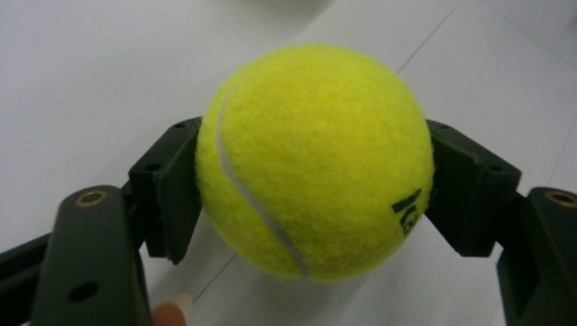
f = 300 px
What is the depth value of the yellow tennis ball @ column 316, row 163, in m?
0.059m
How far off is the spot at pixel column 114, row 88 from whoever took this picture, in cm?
12.1cm
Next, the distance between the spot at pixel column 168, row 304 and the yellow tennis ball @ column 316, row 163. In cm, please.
7.4cm
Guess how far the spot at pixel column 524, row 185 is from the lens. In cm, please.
14.1cm
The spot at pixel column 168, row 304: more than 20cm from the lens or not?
no
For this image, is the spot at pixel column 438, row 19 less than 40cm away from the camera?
yes
